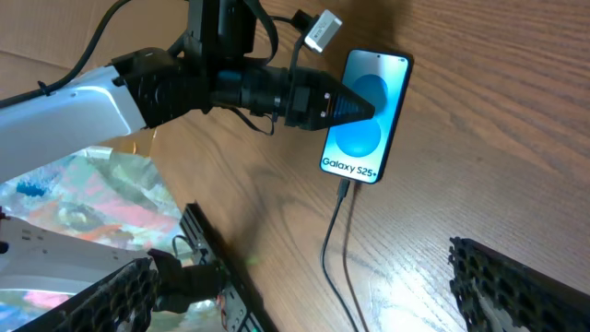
The hand-frame displacement from the fingertips to the phone at pixel (378,70) is 10.5 cm to the right, 2.3 cm up and 31.7 cm forward.
